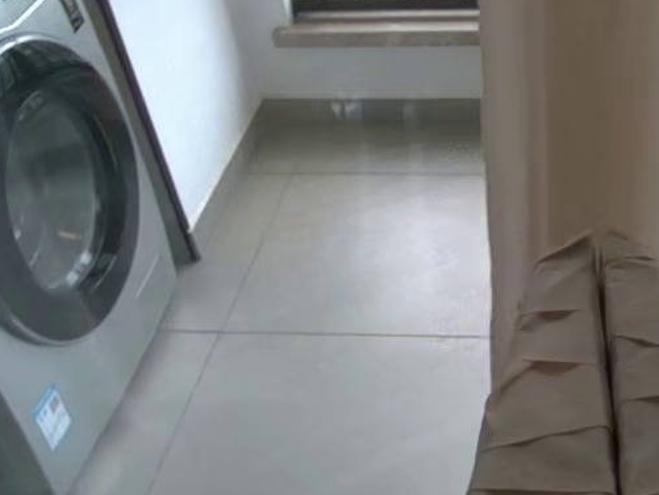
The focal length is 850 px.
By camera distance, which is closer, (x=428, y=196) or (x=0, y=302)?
(x=0, y=302)

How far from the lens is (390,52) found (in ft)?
6.76

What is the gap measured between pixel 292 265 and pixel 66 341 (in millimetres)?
512

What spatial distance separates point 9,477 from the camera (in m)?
1.42

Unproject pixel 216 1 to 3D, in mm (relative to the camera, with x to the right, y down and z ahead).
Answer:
(-233, -537, 2035)

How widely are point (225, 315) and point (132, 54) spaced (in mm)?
504

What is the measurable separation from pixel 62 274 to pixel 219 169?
2.085 ft

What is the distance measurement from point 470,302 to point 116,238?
0.63 m

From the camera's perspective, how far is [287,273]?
70.88 inches

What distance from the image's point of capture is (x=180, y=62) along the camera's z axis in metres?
1.86

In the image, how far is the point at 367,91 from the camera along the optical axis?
215.0cm

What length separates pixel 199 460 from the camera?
150.9cm

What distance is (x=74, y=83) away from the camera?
1.46m

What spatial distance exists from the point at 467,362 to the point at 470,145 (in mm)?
630

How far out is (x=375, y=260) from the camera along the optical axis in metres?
1.78

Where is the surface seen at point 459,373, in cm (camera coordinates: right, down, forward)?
(23.6, 22.9, 152.1)

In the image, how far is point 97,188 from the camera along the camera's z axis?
1.54 meters

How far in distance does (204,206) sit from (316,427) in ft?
2.08

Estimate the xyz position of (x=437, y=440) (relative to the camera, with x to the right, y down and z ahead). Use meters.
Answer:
(0.183, 0.328, 1.425)

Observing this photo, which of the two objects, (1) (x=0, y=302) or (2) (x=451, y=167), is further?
(2) (x=451, y=167)
